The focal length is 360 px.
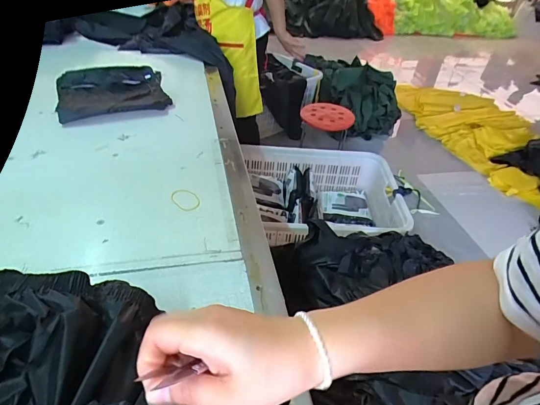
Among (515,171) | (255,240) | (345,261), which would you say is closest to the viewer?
(255,240)

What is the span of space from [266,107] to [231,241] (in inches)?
74.60

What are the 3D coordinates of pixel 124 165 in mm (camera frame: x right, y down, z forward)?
(-325, -83, 803)

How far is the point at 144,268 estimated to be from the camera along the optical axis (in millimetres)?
594

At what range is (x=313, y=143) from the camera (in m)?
2.53

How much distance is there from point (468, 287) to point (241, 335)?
0.667 feet

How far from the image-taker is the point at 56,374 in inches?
12.50

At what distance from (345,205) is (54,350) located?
150.8 cm

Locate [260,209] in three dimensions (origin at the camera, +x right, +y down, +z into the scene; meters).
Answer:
(-0.040, 0.029, 1.566)

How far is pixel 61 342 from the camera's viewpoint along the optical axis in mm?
329

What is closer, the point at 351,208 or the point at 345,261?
the point at 345,261

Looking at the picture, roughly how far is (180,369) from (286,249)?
97.7 centimetres

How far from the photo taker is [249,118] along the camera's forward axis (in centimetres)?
177.3

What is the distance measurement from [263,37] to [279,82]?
0.71 metres

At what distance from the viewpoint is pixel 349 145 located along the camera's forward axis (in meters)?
2.67

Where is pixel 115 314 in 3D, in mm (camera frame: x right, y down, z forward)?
(-168, 122, 392)

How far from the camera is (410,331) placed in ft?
0.90

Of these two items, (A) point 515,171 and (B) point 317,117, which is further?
(A) point 515,171

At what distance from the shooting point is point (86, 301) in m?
0.38

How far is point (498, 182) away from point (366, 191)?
1093mm

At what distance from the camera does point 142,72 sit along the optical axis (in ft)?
3.96

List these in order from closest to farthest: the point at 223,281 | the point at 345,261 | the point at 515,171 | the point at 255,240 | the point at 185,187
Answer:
1. the point at 223,281
2. the point at 255,240
3. the point at 185,187
4. the point at 345,261
5. the point at 515,171

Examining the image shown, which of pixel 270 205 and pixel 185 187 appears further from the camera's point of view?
pixel 270 205
